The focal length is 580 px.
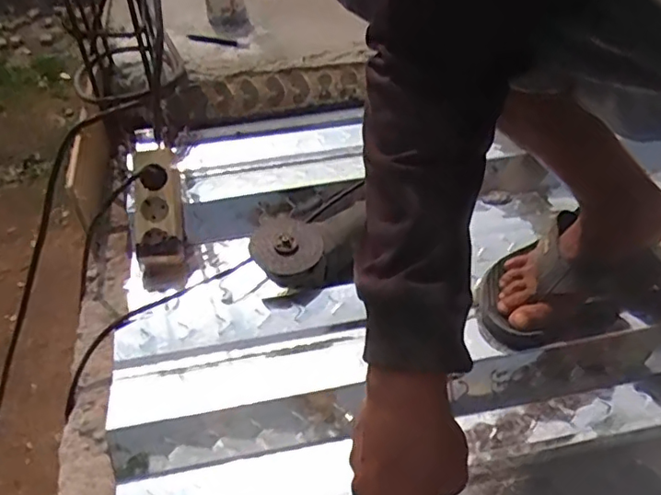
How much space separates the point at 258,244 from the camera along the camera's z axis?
711mm

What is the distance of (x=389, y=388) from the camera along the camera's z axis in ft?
1.186

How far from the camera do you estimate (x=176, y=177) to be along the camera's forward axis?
0.779m

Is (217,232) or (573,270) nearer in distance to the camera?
(573,270)

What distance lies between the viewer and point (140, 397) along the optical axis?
0.607 metres

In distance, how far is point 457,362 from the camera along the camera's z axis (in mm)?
366

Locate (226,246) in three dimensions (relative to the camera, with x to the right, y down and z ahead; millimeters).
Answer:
(-146, -2, 811)

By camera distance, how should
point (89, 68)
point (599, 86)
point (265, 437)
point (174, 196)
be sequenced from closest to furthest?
point (599, 86), point (265, 437), point (174, 196), point (89, 68)

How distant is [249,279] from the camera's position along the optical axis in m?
0.774

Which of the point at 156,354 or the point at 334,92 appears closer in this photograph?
the point at 156,354

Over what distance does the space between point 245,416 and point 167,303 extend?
176 millimetres

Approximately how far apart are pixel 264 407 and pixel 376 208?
31.7 cm

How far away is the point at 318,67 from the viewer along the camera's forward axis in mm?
984

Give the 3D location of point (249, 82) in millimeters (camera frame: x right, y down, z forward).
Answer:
(-137, -277, 967)

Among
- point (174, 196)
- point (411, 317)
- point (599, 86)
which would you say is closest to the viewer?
point (411, 317)

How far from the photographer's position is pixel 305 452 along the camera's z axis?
596 millimetres

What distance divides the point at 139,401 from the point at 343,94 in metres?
0.640

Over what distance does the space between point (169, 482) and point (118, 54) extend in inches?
28.66

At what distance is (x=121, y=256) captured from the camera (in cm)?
80.2

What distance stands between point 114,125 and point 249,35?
0.341m

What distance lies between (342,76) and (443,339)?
0.731m

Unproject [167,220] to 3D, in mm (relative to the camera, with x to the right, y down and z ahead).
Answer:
(-220, -37, 777)

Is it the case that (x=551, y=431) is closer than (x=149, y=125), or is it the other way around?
(x=551, y=431)
